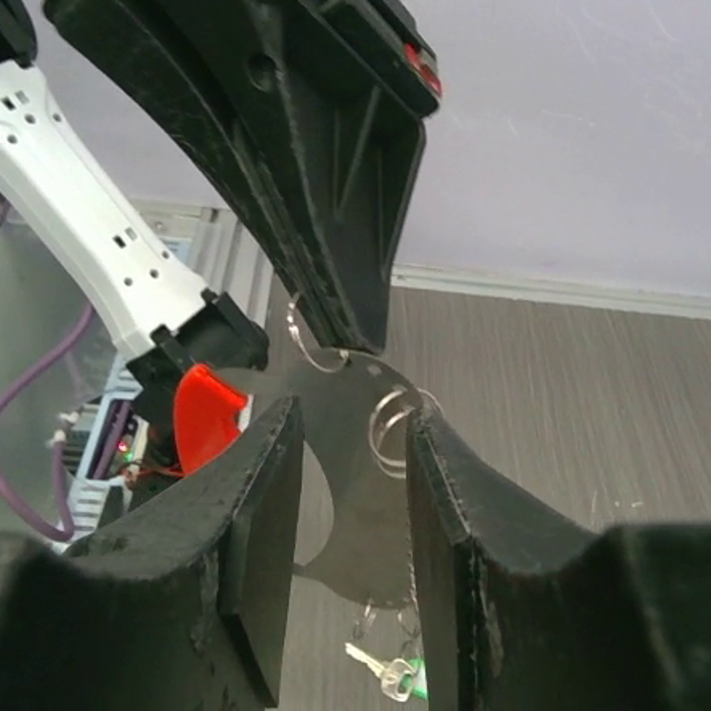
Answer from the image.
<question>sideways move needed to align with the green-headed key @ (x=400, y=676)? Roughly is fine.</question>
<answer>27 mm to the right</answer>
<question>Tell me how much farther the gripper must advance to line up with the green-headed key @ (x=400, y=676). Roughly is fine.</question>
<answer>About 41 mm</answer>
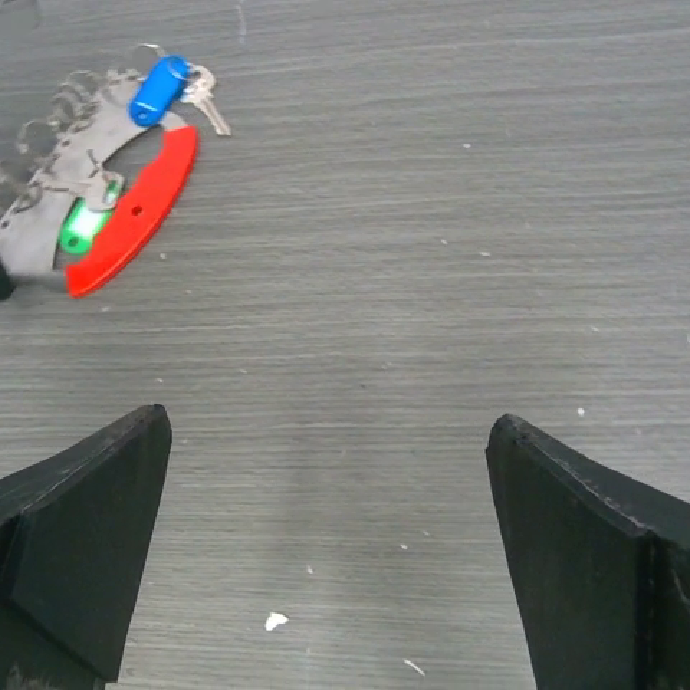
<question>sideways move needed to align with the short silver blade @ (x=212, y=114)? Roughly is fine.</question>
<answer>69 mm to the left</answer>
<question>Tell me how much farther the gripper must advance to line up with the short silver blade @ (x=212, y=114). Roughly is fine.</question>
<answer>About 257 mm</answer>
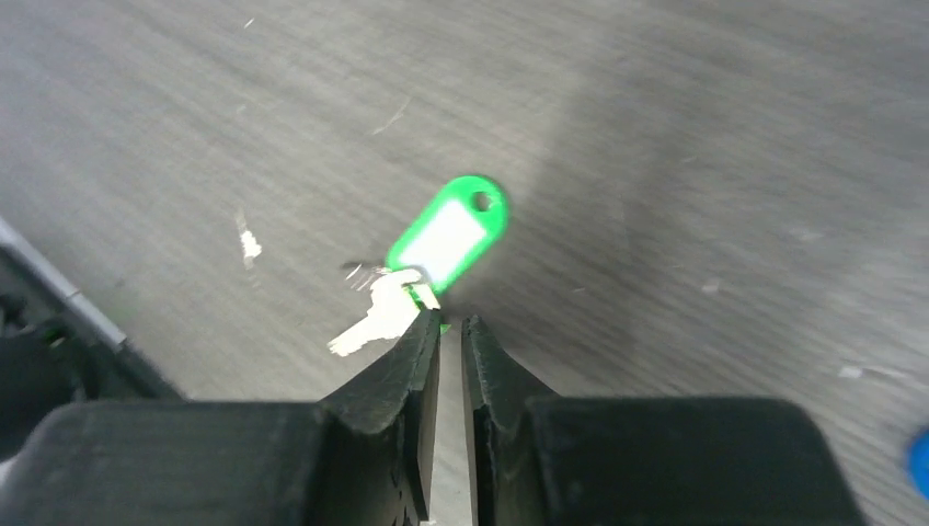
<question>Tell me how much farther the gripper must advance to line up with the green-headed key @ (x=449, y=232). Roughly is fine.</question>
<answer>About 17 mm</answer>
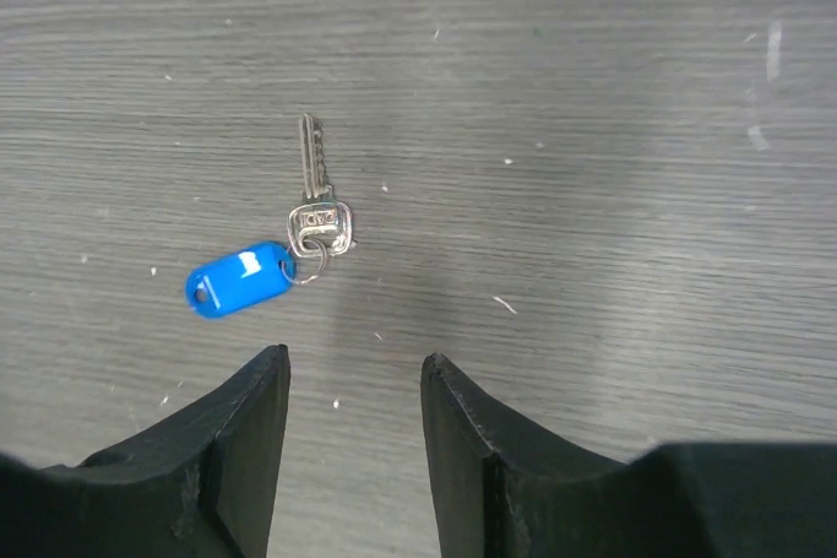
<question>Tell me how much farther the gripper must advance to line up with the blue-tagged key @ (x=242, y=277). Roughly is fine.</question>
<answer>About 57 mm</answer>
